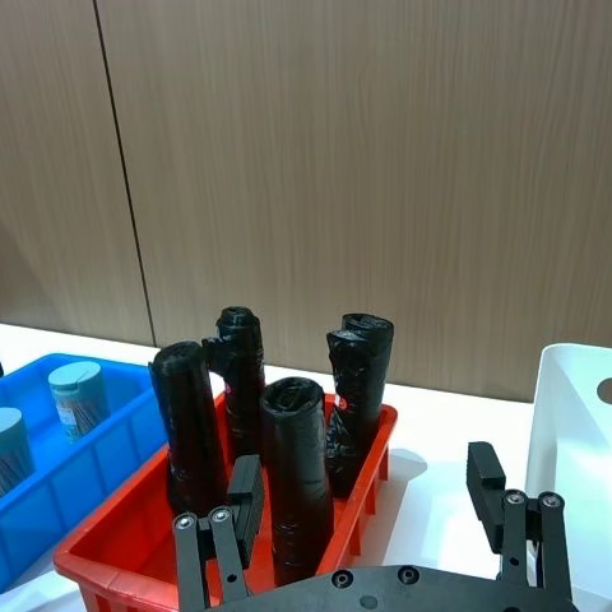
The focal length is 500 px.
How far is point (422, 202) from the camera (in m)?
0.567
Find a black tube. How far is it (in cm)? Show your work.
Location: (195, 481)
Endpoints: (167, 432), (215, 425)
Size in pixels = √((215 - 167)² + (432 - 425)²) = 49 px
True size ≈ 3.5 cm
Depth = focal length × true size / size in pixels = 500 × 3.5 / 49 = 35.7 cm
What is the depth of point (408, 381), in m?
0.654
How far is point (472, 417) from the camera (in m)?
0.586
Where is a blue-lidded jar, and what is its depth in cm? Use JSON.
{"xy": [77, 383], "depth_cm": 49.6}
